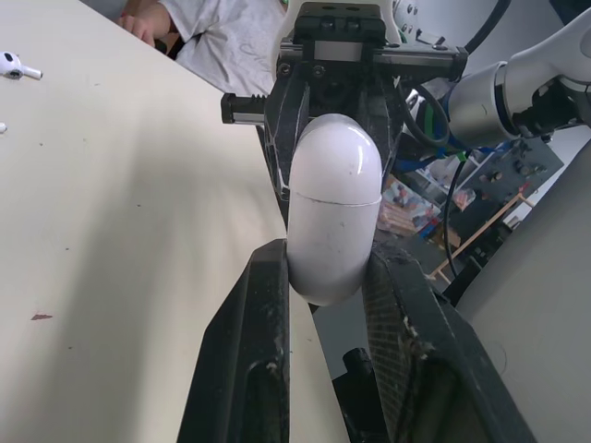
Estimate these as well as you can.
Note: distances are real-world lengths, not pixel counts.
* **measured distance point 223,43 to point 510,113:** 88.0 cm.
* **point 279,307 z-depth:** 6.7 cm.
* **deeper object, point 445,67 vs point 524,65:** Point 524,65.
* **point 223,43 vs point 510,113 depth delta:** 69.9 cm.
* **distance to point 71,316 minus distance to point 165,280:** -5.1 cm.
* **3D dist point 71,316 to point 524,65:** 32.6 cm.
